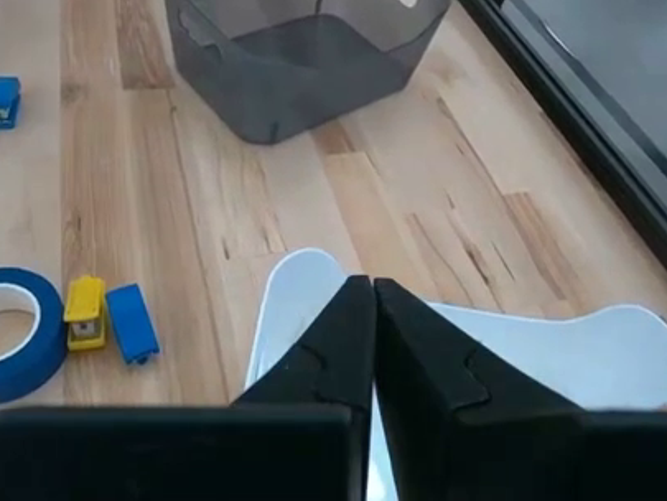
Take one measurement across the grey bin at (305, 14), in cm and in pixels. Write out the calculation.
Real size: about 21.5 cm
Edge pixels: (174, 58), (448, 6)
Size in pixels = sqrt((448 - 174)^2 + (58 - 6)^2) = 279 px
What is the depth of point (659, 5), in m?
2.843
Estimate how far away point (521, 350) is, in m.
0.283
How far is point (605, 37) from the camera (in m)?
2.539
